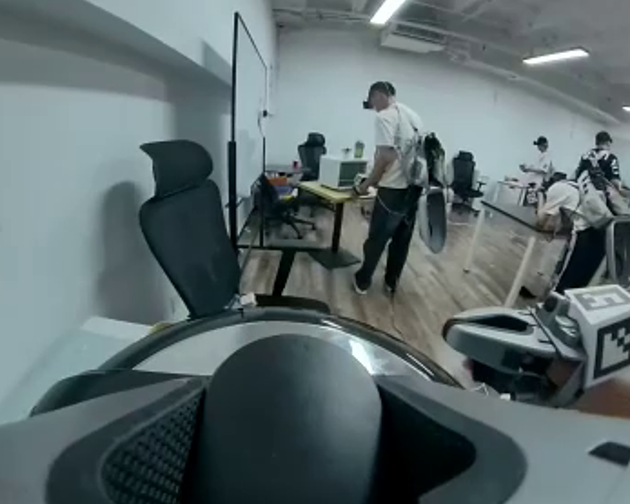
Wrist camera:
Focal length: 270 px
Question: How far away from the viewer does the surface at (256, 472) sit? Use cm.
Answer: Depth: 7.1 centimetres.

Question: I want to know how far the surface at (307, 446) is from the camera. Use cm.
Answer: Estimated at 7.8 centimetres.

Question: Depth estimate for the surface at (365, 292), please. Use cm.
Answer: Roughly 227.6 centimetres from the viewpoint.

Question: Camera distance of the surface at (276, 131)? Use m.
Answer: That's 4.456 metres.

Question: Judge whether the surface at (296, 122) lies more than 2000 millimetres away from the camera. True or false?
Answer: true

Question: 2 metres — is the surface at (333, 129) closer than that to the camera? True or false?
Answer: false

